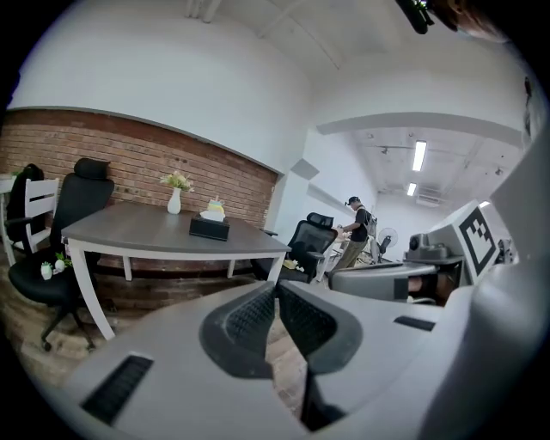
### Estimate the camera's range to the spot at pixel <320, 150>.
From the lens, the spot at pixel <320, 150> is about 5.0 feet away.

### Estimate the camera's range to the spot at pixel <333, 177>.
From the lens, the spot at pixel <333, 177> is about 7.4 feet away.

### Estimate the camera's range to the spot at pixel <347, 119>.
From the lens, the spot at pixel <347, 119> is about 3.6 feet away.

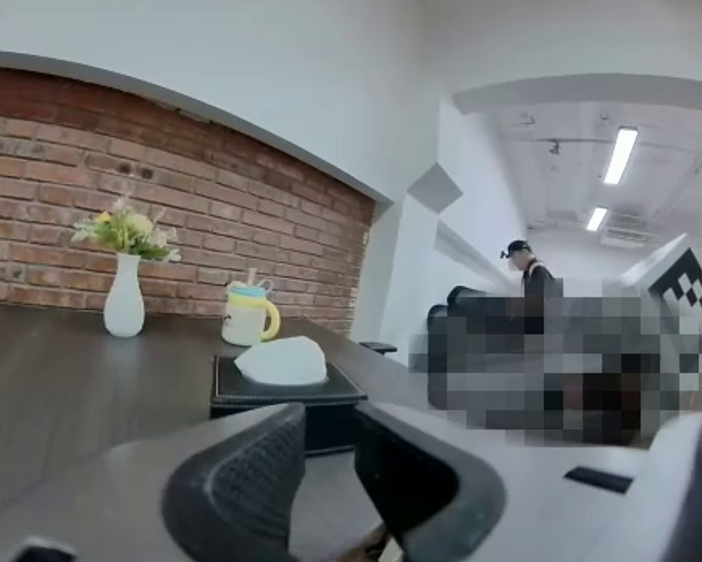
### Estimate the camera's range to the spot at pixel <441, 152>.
From the lens, the spot at pixel <441, 152> is about 3.7 feet away.

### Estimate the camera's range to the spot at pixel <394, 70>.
From the lens, the spot at pixel <394, 70> is about 3.7 feet away.

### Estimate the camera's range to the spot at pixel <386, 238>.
From the lens, the spot at pixel <386, 238> is about 4.2 feet away.

